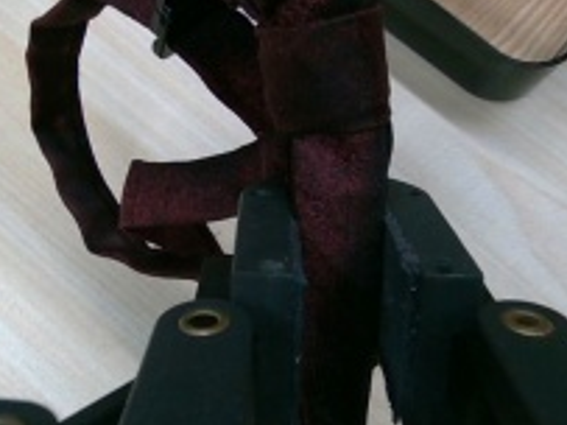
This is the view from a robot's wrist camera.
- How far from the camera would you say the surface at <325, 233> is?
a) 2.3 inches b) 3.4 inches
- b)
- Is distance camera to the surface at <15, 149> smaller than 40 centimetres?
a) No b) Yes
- b)
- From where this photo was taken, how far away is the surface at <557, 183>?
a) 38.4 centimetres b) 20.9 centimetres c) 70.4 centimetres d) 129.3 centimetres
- b)
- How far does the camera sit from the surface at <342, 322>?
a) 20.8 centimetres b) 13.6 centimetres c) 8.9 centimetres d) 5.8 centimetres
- c)
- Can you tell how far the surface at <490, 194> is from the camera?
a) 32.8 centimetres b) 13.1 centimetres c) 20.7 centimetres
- c)
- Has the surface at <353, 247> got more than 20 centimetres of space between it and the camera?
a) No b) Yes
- a)
